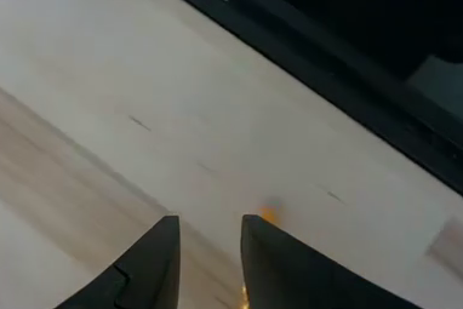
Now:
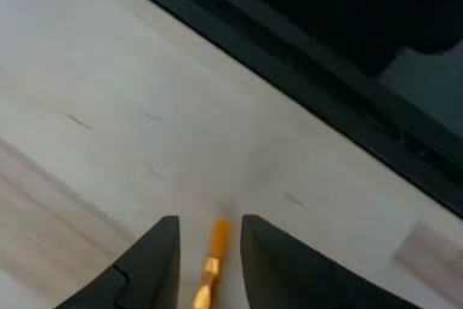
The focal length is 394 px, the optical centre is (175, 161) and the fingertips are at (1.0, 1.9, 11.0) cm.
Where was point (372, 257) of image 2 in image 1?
[406, 250]
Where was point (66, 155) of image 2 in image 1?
[127, 152]
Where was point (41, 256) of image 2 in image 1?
[105, 243]
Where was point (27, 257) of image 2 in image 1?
[91, 244]
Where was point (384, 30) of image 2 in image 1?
[414, 41]
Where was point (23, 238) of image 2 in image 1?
[88, 226]
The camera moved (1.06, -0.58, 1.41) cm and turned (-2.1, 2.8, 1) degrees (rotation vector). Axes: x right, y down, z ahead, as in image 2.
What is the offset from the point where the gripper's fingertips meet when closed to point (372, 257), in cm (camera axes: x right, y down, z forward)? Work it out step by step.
Match in image 1: (406, 250)
Lens distortion: small
Without the rotation = (406, 250) rotated by (2.1, -2.8, -1) degrees = (381, 229)
Disparity in y = 229 - 257 = -28 px
Pixels from centre = 229 - 161 = 68 px
Depth = (focal length * move down - pixels from centre * move ahead) / disparity = (394 * (-0.58) - 68 * 1.41) / (-28) = (-228.52 - 95.88) / (-28) = -324.4 / (-28) = 11.6 cm
Right of the camera = (x - centre x) * depth / focal length = (372 - 175) * 11.6 / 394 = 5.8 cm
Down from the camera = (y - centre y) * depth / focal length = (257 - 161) * 11.6 / 394 = 2.8 cm
Offset = (right, down, depth) - fingertips = (5.8, 2.8, 11.6) - (1.0, 1.9, 11.0) = (4.8, 0.9, 0.6) cm
Would the fingertips close on that exact spot? maybe
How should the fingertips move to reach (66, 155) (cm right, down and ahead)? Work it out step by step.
Match in image 1: (127, 152)
Lens distortion: small
Without the rotation = (127, 152) rotated by (2.1, -2.8, -1) degrees = (107, 138)
Disparity in x = 107 - 66 = 41 px
Pixels from centre = 107 - 175 = -68 px
Depth = (focal length * move right - pixels from centre * move ahead) / disparity = (394 * 1.06 - (-68) * 1.41) / 41 = (417.64 - (-95.88)) / 41 = 513.52 / 41 = 12.5 cm
Right of the camera = (x - centre x) * depth / focal length = (66 - 175) * 12.5 / 394 = -3.5 cm
Down from the camera = (y - centre y) * depth / focal length = (155 - 161) * 12.5 / 394 = -0.2 cm
Offset = (right, down, depth) - fingertips = (-3.5, -0.2, 12.5) - (1.0, 1.9, 11.0) = (-4.5, -2.1, 1.5) cm
Would the fingertips close on that exact spot? no
